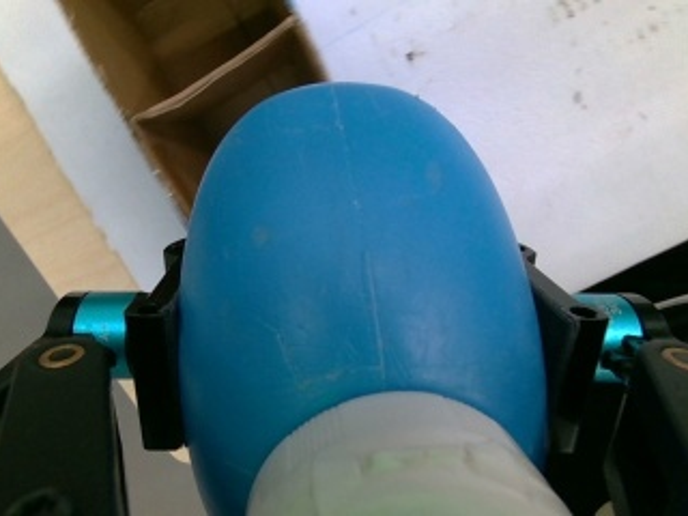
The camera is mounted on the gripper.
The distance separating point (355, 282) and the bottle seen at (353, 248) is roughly 5 mm.
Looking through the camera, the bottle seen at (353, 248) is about 71 mm away.
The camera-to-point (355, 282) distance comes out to 69 mm.
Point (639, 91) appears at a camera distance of 408 mm.
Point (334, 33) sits 374 mm from the camera.
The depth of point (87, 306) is 81 mm.
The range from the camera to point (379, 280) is 70 mm.
